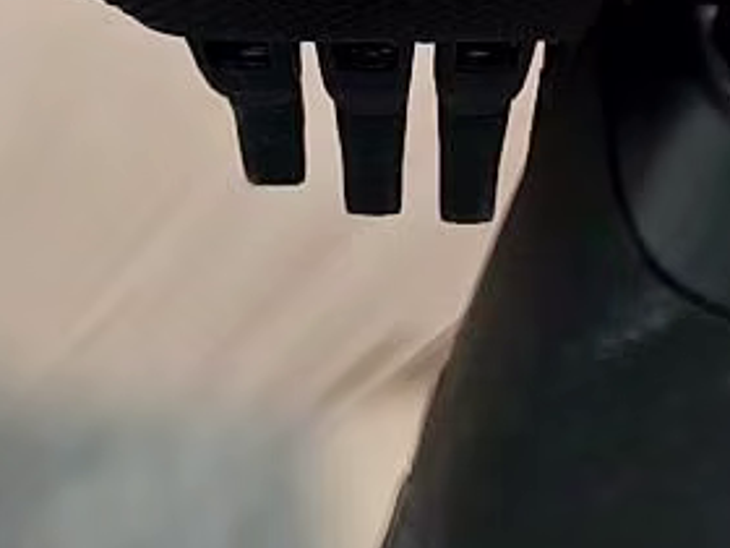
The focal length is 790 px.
Q: With the surface at x=554, y=283 as zero, what's the depth of the surface at x=97, y=311 (centimeters)? A rough figure will do.
A: 43
Q: With the surface at x=548, y=32 as zero, what's the depth of the surface at x=3, y=520 (centimeters)? A rough figure will do.
A: 55
Q: What's the camera's distance to the surface at x=577, y=387 (centimeters)? A rough figure will do.
A: 7
